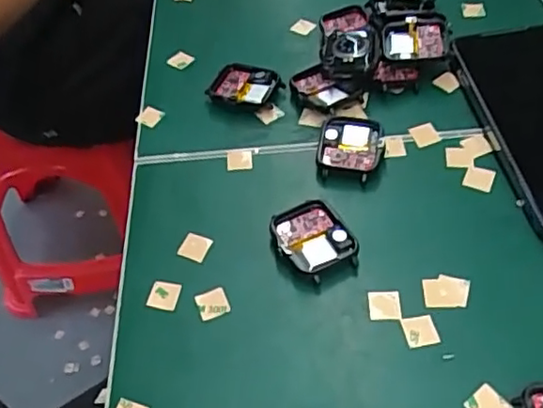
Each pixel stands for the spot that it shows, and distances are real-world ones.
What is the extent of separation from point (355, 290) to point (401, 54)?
17.4cm

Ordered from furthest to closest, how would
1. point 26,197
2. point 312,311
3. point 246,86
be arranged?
point 26,197 > point 246,86 > point 312,311

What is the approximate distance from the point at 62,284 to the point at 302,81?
769mm

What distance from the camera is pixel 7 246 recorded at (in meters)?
1.02

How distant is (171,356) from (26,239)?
1.13 m

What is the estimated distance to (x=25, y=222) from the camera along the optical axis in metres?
1.32

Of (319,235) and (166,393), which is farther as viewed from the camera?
(319,235)

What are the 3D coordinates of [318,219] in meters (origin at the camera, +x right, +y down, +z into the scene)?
(0.026, 0.008, 0.348)

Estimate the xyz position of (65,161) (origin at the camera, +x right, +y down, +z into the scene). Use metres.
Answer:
(-0.292, -0.060, 0.871)

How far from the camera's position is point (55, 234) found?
1315mm

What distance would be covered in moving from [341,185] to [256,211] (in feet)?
0.17

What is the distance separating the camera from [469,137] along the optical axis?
38.9cm

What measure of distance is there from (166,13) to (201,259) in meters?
0.37

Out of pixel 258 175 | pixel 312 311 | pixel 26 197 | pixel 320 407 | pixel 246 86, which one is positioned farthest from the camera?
pixel 26 197

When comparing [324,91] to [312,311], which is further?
[324,91]

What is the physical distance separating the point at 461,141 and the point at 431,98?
40mm

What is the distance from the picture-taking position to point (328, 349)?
30.8 centimetres

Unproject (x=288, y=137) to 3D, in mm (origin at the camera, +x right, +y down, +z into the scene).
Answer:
(11, -42, 397)

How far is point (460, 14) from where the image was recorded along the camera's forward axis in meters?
0.47

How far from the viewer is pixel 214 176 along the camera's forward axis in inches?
15.28

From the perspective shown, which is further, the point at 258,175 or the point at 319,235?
the point at 258,175

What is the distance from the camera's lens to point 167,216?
1.208 feet

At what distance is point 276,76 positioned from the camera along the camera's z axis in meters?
0.42
